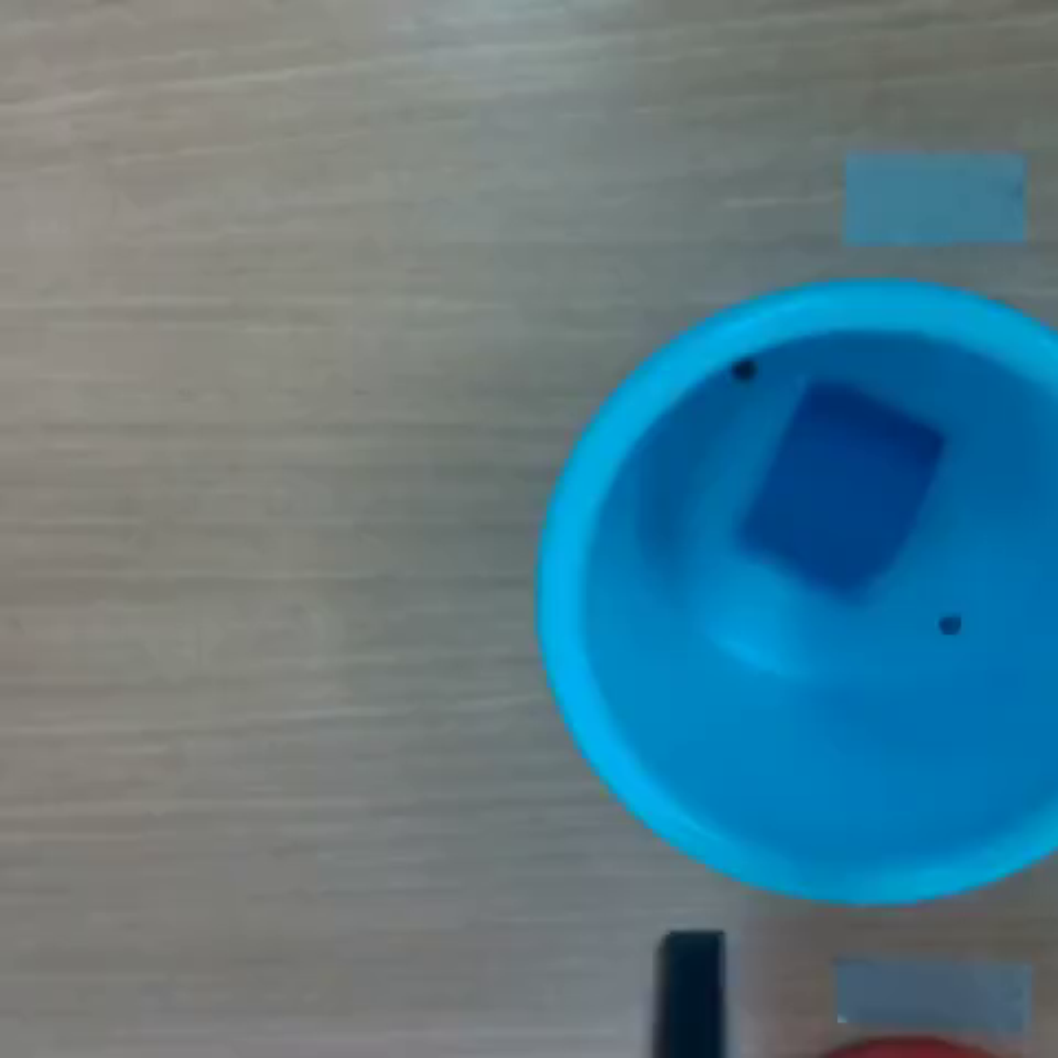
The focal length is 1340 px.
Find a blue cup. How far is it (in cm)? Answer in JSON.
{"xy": [869, 567], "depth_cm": 27.1}
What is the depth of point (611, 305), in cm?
26.7
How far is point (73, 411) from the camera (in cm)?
28.3
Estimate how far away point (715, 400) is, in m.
0.26
